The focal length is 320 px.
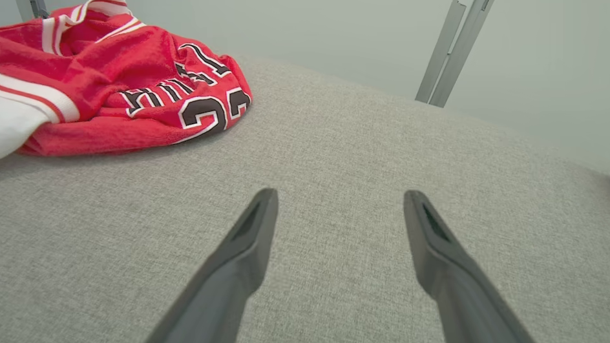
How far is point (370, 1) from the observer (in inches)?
26.52

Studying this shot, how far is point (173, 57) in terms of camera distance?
1.025 ft

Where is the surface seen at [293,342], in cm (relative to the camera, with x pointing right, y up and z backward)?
(-0.6, -9.2, -16.5)

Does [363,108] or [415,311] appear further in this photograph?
[363,108]

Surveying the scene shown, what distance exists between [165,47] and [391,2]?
53.0 centimetres

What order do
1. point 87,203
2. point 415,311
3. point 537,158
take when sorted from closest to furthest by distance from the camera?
point 415,311 → point 87,203 → point 537,158

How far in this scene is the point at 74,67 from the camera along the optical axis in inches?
9.78

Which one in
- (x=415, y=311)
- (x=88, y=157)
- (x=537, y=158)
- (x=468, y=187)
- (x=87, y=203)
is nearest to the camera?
(x=415, y=311)

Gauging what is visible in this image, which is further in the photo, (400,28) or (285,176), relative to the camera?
(400,28)

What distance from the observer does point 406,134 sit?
33.7 cm

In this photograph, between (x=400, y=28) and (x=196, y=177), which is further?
(x=400, y=28)

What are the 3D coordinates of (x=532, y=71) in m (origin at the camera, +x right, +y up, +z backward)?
(0.507, 0.225, -0.658)

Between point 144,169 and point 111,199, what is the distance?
33 millimetres

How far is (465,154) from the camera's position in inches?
12.70

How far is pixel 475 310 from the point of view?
0.203ft

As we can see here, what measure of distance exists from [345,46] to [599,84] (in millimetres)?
575

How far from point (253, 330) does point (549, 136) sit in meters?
0.858

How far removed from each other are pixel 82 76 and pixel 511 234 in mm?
355

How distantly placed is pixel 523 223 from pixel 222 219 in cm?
24.1

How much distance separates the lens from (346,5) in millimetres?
691

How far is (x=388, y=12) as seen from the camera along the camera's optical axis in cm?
67.6

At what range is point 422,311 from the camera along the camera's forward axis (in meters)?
0.182

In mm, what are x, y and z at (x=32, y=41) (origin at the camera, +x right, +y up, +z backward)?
(-210, 101, -253)
